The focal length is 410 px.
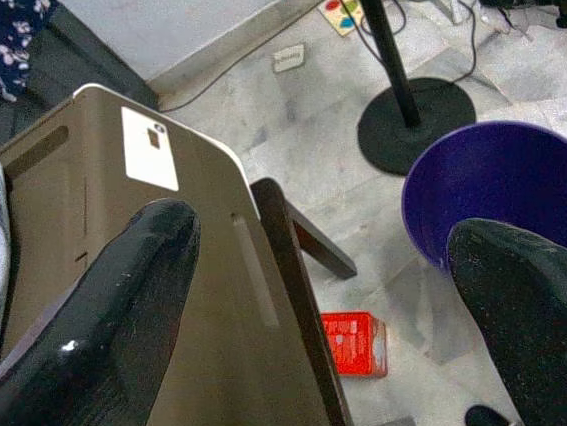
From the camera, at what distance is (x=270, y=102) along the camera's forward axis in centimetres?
124.9

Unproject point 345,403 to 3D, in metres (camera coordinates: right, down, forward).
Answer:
(0.072, 0.222, 0.472)

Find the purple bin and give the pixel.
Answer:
(506,191)

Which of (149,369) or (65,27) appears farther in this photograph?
(65,27)

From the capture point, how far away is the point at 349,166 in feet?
3.419

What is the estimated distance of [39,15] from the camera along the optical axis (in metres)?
0.965

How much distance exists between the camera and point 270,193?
0.602 meters

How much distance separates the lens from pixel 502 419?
2.303 ft

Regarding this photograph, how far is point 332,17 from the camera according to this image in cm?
127.7

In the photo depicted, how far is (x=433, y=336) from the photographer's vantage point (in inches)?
31.78

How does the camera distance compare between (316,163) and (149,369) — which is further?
(316,163)

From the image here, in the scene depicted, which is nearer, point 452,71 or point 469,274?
point 469,274

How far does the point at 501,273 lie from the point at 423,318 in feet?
2.672

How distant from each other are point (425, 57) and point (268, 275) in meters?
0.911

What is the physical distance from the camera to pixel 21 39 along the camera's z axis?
93.8cm

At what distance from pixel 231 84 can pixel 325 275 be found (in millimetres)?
754

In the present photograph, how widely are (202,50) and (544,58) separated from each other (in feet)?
3.335

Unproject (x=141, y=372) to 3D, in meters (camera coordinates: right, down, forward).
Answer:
(-0.024, 0.027, 0.071)
